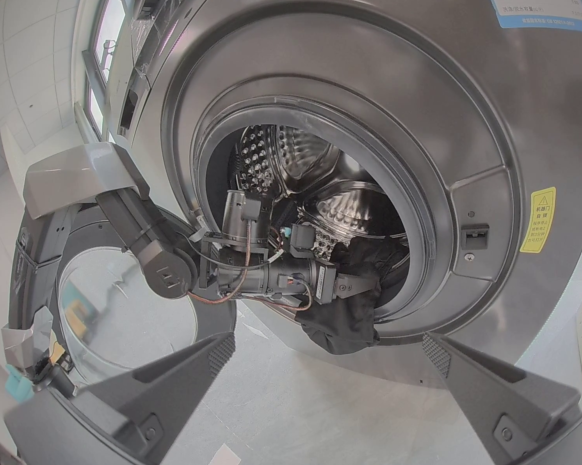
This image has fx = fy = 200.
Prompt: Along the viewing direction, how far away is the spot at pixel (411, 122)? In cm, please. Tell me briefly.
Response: The range from the camera to the spot at pixel (411, 122) is 10.3 centimetres.

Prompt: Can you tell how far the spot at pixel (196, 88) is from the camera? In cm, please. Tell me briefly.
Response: The z-distance from the camera to the spot at pixel (196, 88) is 17.3 centimetres.

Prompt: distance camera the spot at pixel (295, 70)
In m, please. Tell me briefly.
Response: The z-distance from the camera to the spot at pixel (295, 70) is 0.121 metres.

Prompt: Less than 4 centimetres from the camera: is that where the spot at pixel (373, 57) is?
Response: no

